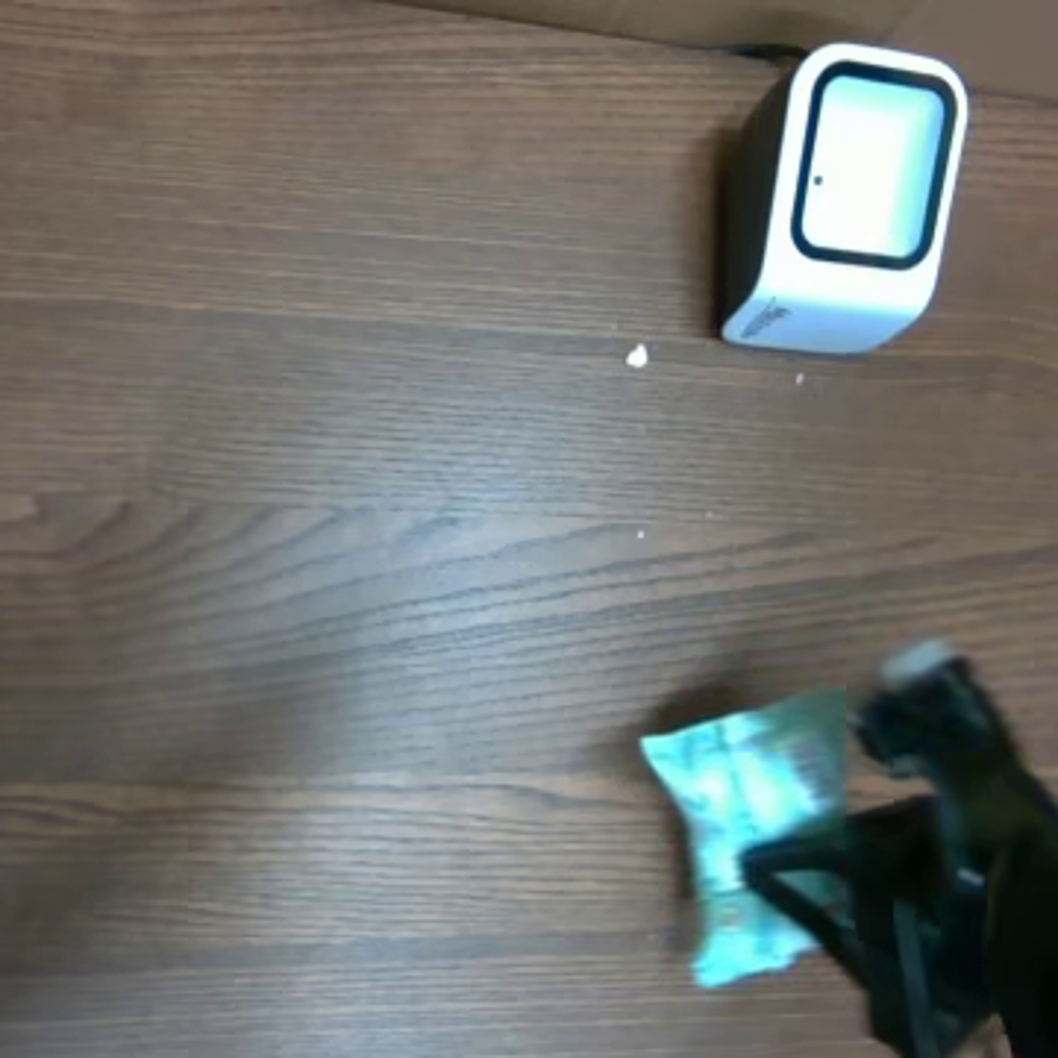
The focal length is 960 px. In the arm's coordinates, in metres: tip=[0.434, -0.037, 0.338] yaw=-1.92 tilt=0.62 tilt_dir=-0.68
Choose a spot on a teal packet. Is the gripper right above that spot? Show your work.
Teal packet: pixel (747, 768)
Going straight down, the gripper lands at: (299, 699)
Error right in the image ≈ 0.189 m
Error up in the image ≈ -0.027 m
Image right, in the arm's axes = (cos(yaw), sin(yaw)) = (cos(-1.92), sin(-1.92)) = (-0.342, -0.940)
Image up, in the arm's axes = (-sin(yaw), cos(yaw)) = (0.940, -0.342)
Move = error right × image right + error up × image up = 0.189 × (-0.342, -0.940) + (-0.027) × (0.940, -0.342) = (-0.090, -0.168) m
Target = tip + move = (0.434, -0.037) + (-0.090, -0.168) = (0.344, -0.205) m
Length of the move = √((-0.090)² + (-0.168)²) = 0.191 m
Lined up (within 0.02 m)? 0.191 ≥ 0.02, so no
